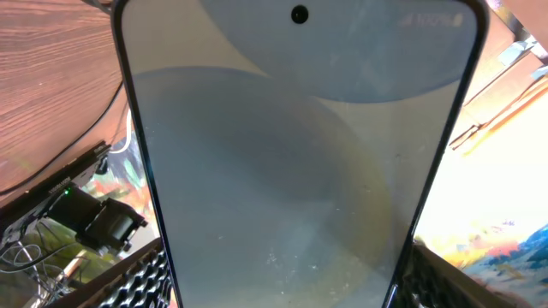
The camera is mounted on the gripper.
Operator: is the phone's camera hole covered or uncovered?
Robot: uncovered
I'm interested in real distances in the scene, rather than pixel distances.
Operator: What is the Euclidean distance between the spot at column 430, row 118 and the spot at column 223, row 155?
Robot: 2.0 inches.
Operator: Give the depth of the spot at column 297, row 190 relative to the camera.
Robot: 3.0 inches.
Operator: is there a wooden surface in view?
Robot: yes, there is
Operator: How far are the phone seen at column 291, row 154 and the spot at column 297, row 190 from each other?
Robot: 0.4 inches.
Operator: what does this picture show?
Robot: a phone held up close to the camera by dark textured gripper fingers, with a wooden surface, cables and some colourful artwork behind it.
